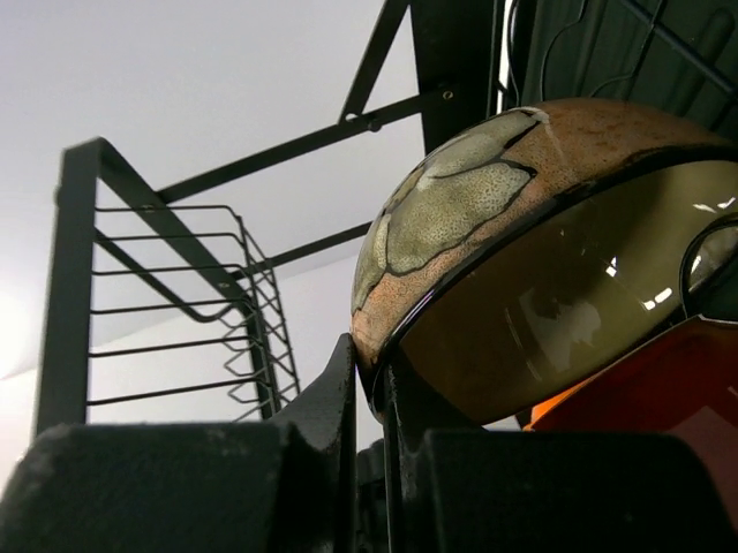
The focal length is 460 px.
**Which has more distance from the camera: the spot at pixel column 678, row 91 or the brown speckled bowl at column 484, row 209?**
spot at pixel column 678, row 91

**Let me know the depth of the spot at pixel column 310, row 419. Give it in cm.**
8.4

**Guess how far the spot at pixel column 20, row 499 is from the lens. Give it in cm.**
3.1

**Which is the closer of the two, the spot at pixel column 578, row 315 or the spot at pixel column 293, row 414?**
spot at pixel column 293, row 414

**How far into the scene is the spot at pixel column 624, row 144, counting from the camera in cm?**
9.0

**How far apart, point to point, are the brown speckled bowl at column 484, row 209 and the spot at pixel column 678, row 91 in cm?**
14.5

